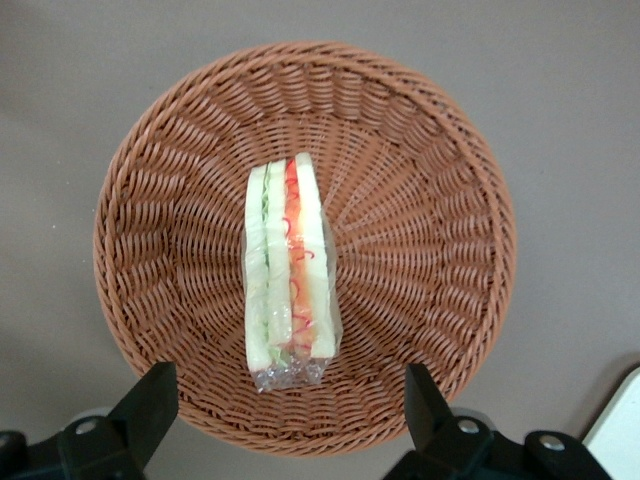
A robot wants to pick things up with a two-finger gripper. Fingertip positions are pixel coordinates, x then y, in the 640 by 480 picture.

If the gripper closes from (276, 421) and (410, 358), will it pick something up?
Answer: No

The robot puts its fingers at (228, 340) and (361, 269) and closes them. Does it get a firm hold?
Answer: Yes

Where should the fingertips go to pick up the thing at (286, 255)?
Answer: [[224, 266], [350, 252]]

